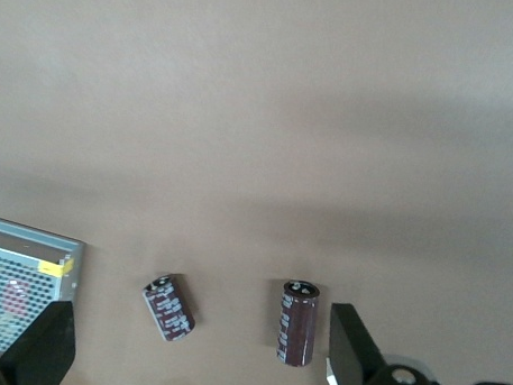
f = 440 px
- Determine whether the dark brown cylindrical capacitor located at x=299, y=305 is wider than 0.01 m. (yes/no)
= yes
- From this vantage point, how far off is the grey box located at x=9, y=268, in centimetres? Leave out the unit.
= 36.0
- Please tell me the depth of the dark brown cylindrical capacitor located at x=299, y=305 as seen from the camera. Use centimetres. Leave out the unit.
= 34.3
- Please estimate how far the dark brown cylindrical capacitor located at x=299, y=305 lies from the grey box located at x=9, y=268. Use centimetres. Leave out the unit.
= 24.0
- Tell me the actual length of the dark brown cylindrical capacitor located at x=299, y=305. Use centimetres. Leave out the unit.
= 6.7
